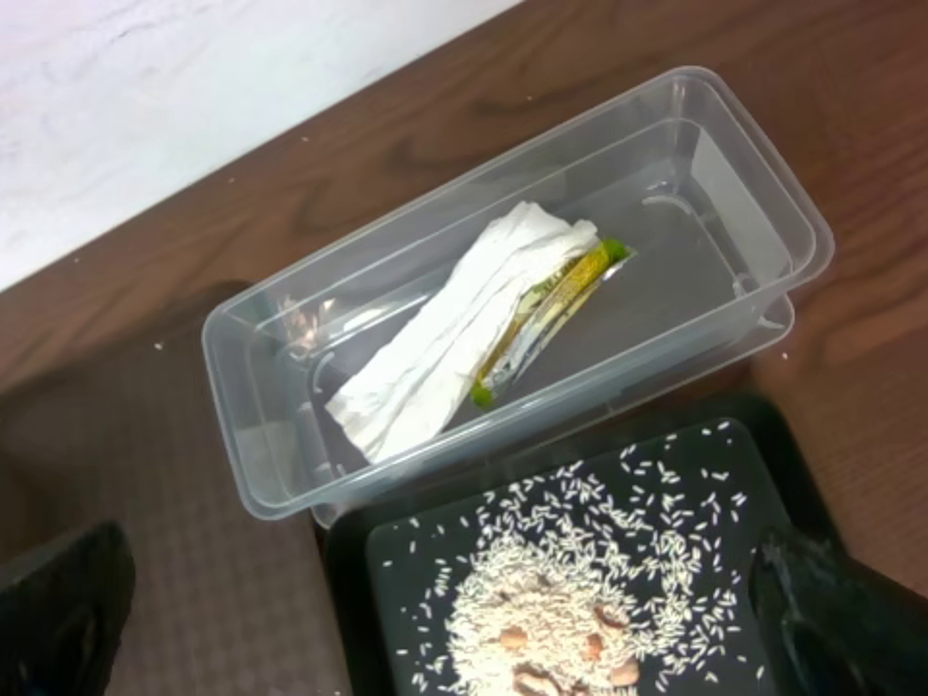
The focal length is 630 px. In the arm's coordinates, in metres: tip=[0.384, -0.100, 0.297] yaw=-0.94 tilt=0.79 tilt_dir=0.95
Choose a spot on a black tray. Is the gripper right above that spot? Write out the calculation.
Black tray: pixel (376, 588)
Where the gripper would land: (590, 556)
Error right in the image ≈ -0.134 m
Error up in the image ≈ -0.021 m
Image right, in the arm's axes = (cos(yaw), sin(yaw)) = (cos(-0.94), sin(-0.94)) = (0.590, -0.808)
Image up, in the arm's axes = (-sin(yaw), cos(yaw)) = (0.808, 0.590)
Move = error right × image right + error up × image up = -0.134 × (0.590, -0.808) + (-0.021) × (0.808, 0.590) = (-0.096, 0.096) m
New position = tip + move = (0.384, -0.100) + (-0.096, 0.096) = (0.288, -0.004) m
Distance to move = √((-0.096)² + 0.096²) = 0.136 m
Lined up (within 0.02 m)? 0.136 ≥ 0.02, so no
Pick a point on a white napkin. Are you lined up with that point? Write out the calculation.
White napkin: pixel (393, 405)
Where the gripper would land: (590, 556)
Error right in the image ≈ -0.117 m
Error up in the image ≈ 0.093 m
Image right, in the arm's axes = (cos(yaw), sin(yaw)) = (cos(-0.94), sin(-0.94)) = (0.590, -0.808)
Image up, in the arm's axes = (-sin(yaw), cos(yaw)) = (0.808, 0.590)
Move = error right × image right + error up × image up = -0.117 × (0.590, -0.808) + 0.093 × (0.808, 0.590) = (0.006, 0.149) m
New position = tip + move = (0.384, -0.100) + (0.006, 0.149) = (0.390, 0.049) m
Distance to move = √(0.006² + 0.149²) = 0.149 m
Lined up (within 0.02 m)? 0.149 ≥ 0.02, so no
